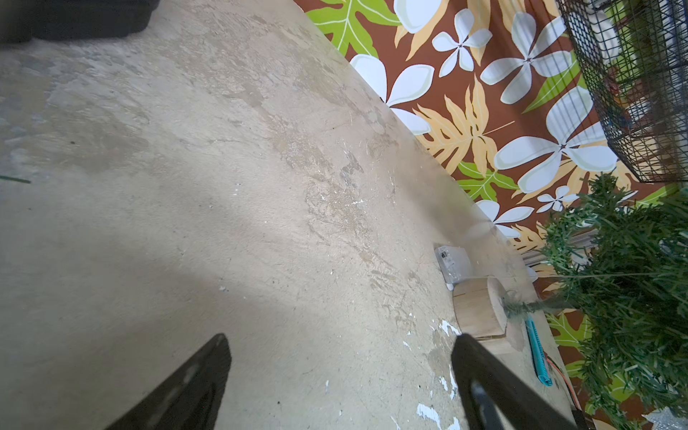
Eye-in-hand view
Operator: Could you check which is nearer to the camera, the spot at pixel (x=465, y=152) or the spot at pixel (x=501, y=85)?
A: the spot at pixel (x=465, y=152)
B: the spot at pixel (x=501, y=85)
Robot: B
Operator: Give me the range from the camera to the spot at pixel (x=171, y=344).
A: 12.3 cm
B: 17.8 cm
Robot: A
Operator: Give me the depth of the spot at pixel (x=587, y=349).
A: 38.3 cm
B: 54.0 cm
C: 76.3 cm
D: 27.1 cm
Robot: D
